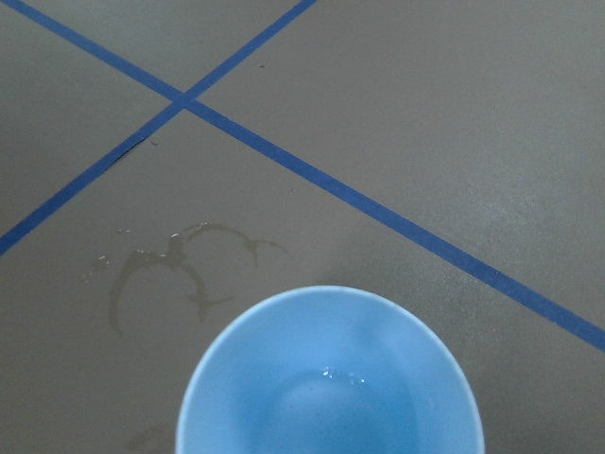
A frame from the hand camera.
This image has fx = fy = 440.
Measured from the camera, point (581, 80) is 293 mm away.
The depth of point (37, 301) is 217 mm.
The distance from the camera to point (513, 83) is 293 mm.
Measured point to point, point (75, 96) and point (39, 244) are 113 mm apart.
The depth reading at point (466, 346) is 203 mm.
